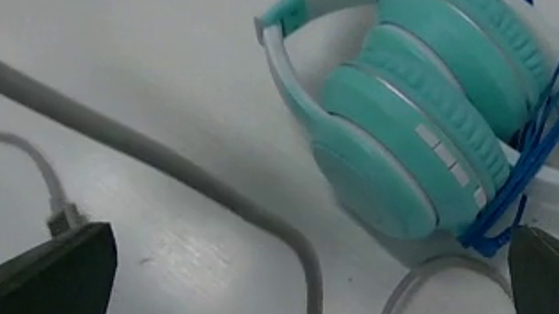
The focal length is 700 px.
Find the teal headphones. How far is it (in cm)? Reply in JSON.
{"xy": [412, 123], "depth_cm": 26.9}
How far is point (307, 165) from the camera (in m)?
0.35
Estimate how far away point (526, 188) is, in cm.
29.5
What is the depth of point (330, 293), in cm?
32.1
